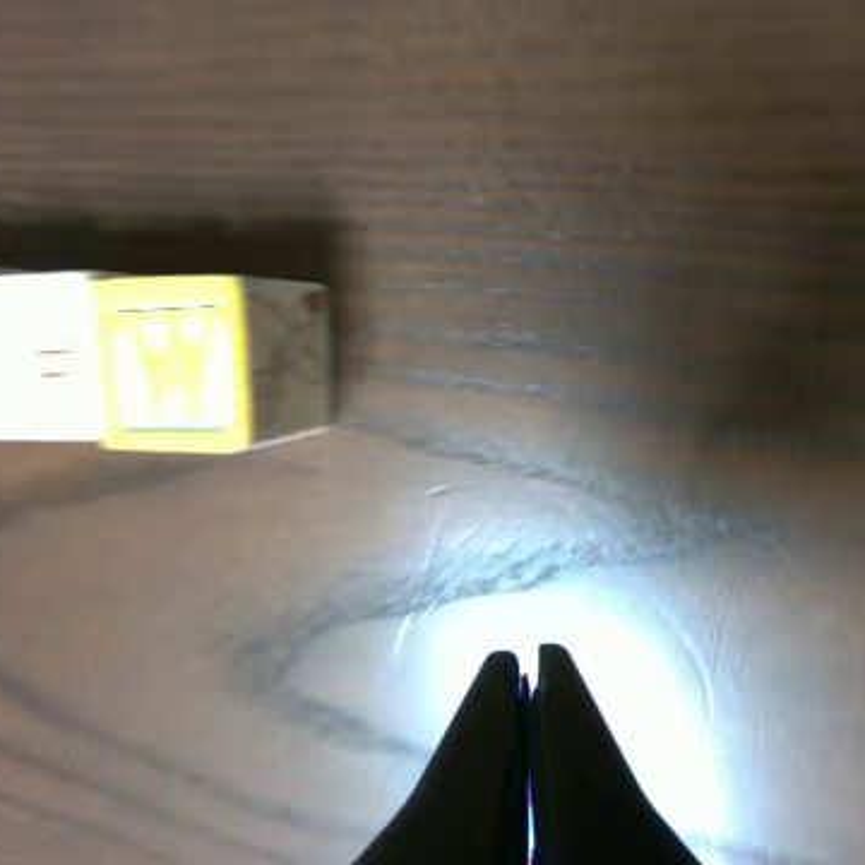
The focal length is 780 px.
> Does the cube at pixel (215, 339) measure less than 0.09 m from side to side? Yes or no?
yes
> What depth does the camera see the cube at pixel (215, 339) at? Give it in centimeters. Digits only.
12.8
